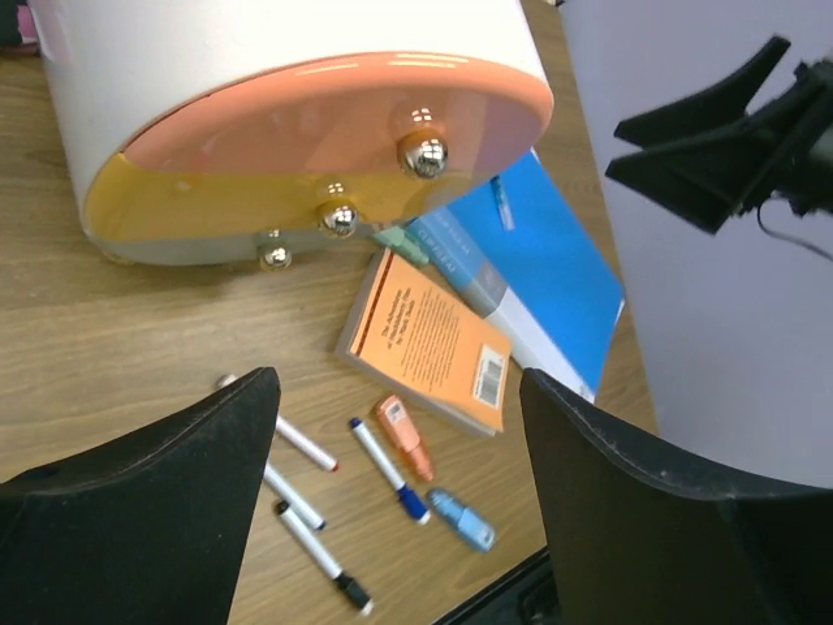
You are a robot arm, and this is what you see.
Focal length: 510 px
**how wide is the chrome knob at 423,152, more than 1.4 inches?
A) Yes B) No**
B) No

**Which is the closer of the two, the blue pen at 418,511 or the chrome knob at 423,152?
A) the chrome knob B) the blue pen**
A) the chrome knob

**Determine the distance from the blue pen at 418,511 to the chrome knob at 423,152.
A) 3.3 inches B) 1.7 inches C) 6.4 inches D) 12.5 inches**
D) 12.5 inches

